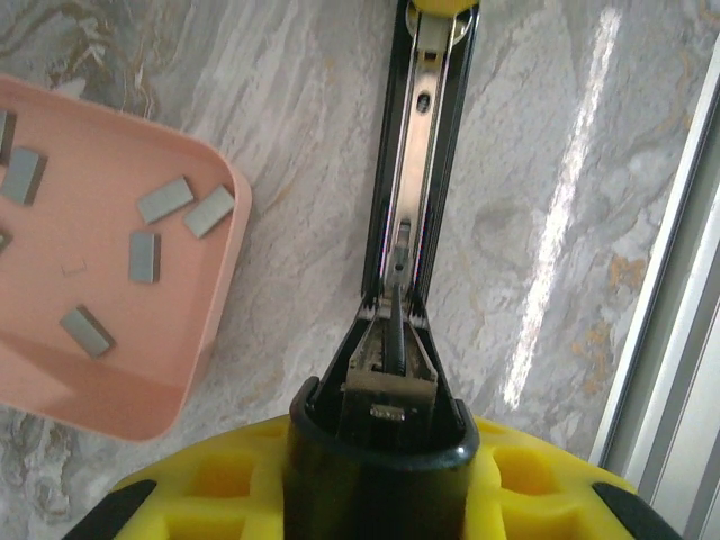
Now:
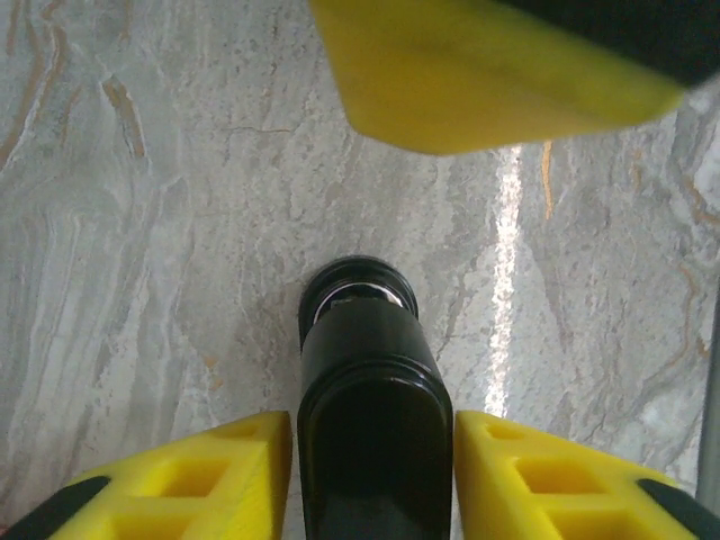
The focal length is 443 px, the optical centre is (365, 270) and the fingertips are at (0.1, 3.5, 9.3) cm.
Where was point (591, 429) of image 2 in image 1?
[588, 165]
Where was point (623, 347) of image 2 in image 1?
[624, 107]
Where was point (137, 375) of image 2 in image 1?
[280, 65]
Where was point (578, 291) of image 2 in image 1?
[596, 58]
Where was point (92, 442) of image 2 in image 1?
[243, 107]
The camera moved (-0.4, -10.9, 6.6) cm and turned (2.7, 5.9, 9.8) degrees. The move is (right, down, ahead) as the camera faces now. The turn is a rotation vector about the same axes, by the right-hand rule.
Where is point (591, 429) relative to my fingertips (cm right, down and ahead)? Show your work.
In image 1: (588, 165)
Lens distortion: small
Corrected for the turn = (588, 165) rotated by (-2.7, -5.9, -9.8) degrees = (514, 160)
Disparity in y = 160 - 429 = -269 px
Pixels from centre = 160 - 270 = -110 px
Depth = (focal length * move down - pixels from centre * move ahead) / disparity = (443 * (-10.9) - (-110) * 6.6) / (-269) = (-4828.7 - (-726)) / (-269) = -4102.7 / (-269) = 15.3 cm
Right of the camera = (x - centre x) * depth / focal length = (591 - 365) * 15.3 / 443 = 7.8 cm
Down from the camera = (y - centre y) * depth / focal length = (429 - 270) * 15.3 / 443 = 5.5 cm
From the fingertips = (right, down, depth) - fingertips = (7.8, 5.5, 15.3) - (0.1, 3.5, 9.3) = (7.7, 2.0, 6.0) cm
If I closed now, would that point be between the fingertips? no
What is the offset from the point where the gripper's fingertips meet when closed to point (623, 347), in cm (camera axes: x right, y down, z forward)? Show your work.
In image 1: (624, 107)
Lens distortion: small
Corrected for the turn = (624, 107) rotated by (-2.7, -5.9, -9.8) degrees = (535, 102)
Disparity in y = 102 - 347 = -245 px
Pixels from centre = 102 - 270 = -168 px
Depth = (focal length * move down - pixels from centre * move ahead) / disparity = (443 * (-10.9) - (-168) * 6.6) / (-245) = (-4828.7 - (-1108.8)) / (-245) = -3719.9 / (-245) = 15.2 cm
Right of the camera ~ 9.0 cm
Down from the camera ~ 2.7 cm
From the fingertips = (right, down, depth) - fingertips = (9.0, 2.7, 15.2) - (0.1, 3.5, 9.3) = (8.9, -0.8, 5.9) cm
If I closed now, would that point be between the fingertips? no
